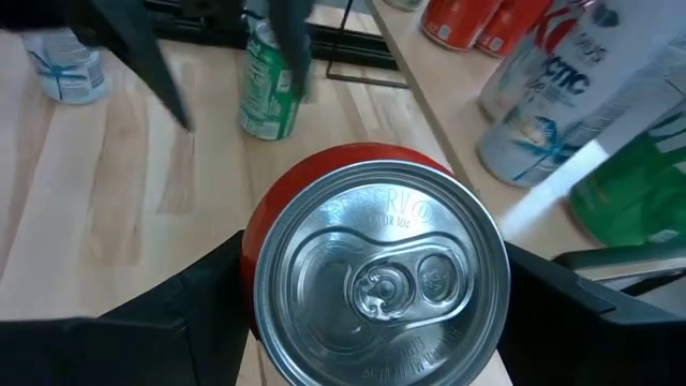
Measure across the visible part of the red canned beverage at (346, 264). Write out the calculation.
Physical size ≈ 6.0 cm
Endpoints: (241, 264), (507, 264)
Apparent size = 507 - 241 = 266 px
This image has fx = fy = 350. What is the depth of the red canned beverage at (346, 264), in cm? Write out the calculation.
Distance from the camera = focal length · physical size / apparent size = 350 · 6.0 / 266 = 7.9 cm
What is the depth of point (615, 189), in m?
0.23
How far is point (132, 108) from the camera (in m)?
0.38
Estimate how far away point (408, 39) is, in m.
0.36
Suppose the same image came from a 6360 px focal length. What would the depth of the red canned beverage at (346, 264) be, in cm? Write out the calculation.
Distance from the camera = focal length · physical size / apparent size = 6360 · 6.0 / 266 = 143.5 cm
